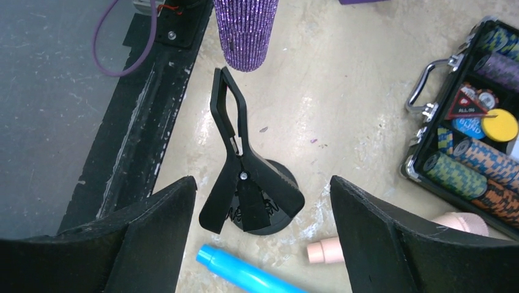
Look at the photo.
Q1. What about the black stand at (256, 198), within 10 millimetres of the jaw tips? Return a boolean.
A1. False

